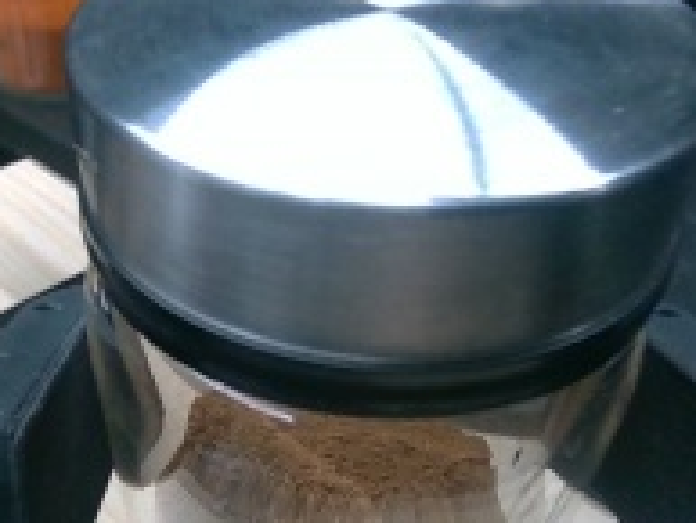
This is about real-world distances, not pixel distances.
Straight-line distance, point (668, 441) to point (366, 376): 4.3cm.
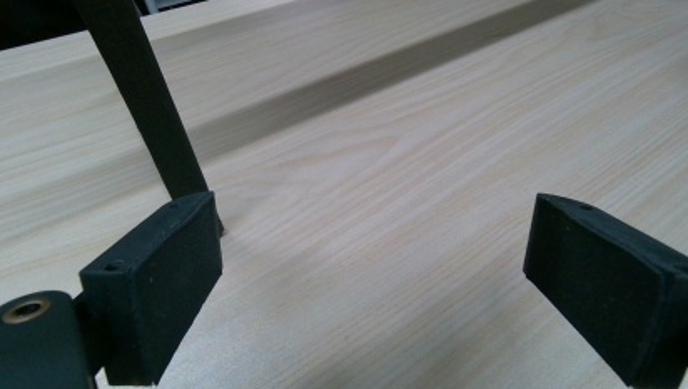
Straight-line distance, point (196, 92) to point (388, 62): 16.5cm.
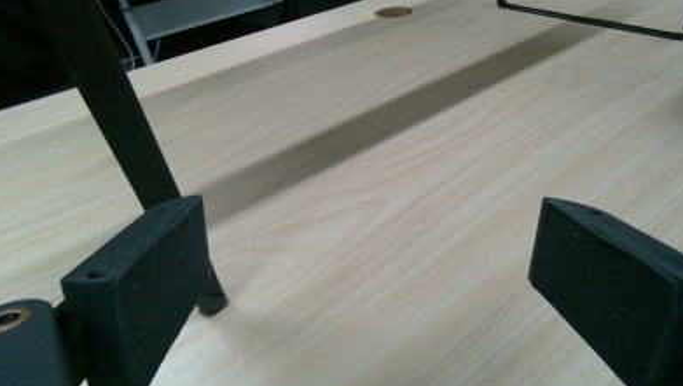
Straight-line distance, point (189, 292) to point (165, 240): 1.7cm.
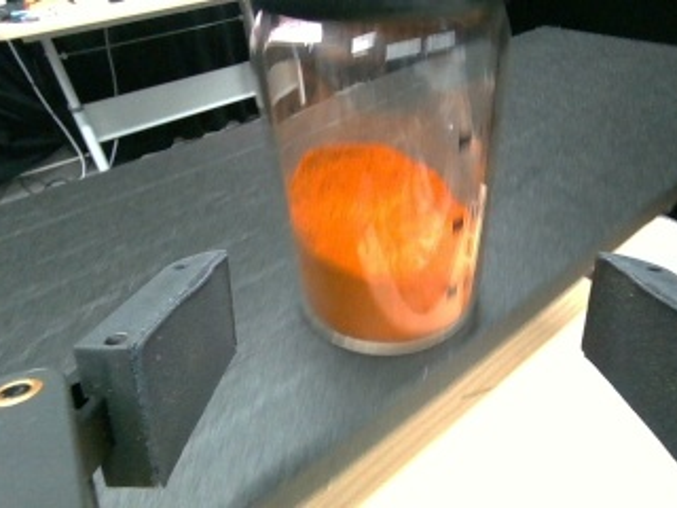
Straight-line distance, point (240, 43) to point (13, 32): 82.8cm.
